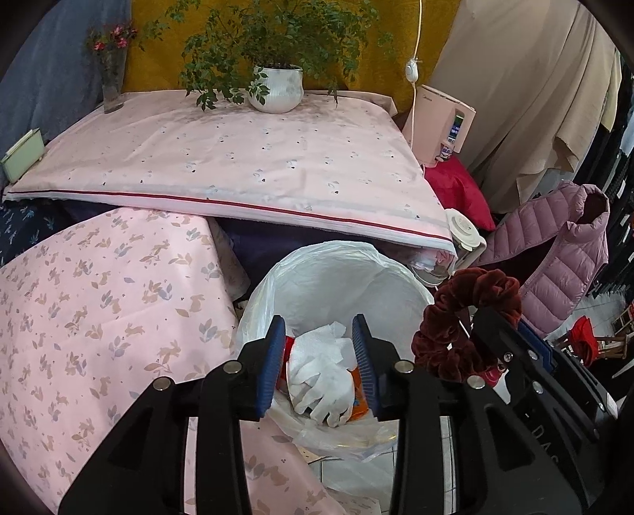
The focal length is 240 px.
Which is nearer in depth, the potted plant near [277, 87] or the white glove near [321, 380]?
The white glove is nearer.
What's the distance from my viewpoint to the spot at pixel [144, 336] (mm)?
Close to 218 mm.
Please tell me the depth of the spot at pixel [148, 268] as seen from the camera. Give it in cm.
Approximately 27.3 cm.
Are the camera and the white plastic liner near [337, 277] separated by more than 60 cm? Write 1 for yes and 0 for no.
0
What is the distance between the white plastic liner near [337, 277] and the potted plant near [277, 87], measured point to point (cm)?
It's about 51.4 cm.
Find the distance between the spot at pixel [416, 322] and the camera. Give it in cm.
Close to 32.2 cm.
